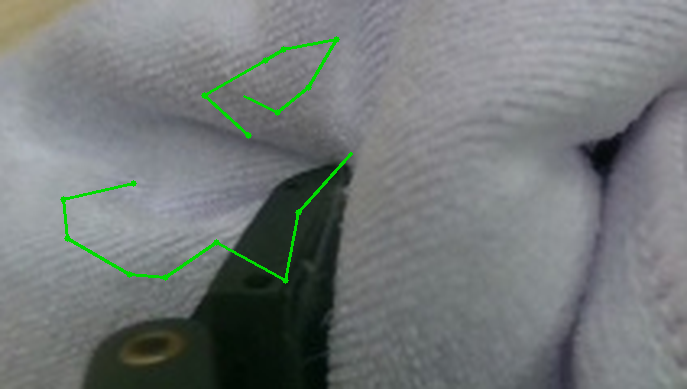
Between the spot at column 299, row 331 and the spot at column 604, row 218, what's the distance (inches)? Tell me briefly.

Looks like 1.4 in.

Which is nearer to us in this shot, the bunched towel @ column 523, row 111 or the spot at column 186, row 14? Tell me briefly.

The bunched towel @ column 523, row 111 is nearer.

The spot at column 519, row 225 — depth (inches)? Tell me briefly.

The camera is 2.8 in from the spot at column 519, row 225.

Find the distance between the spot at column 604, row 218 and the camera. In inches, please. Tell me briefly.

It's 3.0 in away.

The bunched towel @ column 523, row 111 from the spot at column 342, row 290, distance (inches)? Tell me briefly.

I get 1.1 in.

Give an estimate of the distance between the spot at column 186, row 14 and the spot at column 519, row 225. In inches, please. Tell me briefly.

Approximately 2.3 in.

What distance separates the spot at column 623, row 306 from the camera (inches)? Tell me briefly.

Around 2.7 in.

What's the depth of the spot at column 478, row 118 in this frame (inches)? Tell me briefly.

Maybe 2.8 in.

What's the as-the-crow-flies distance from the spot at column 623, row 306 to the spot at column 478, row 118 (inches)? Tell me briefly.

1.0 in

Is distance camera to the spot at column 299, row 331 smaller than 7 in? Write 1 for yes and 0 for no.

1

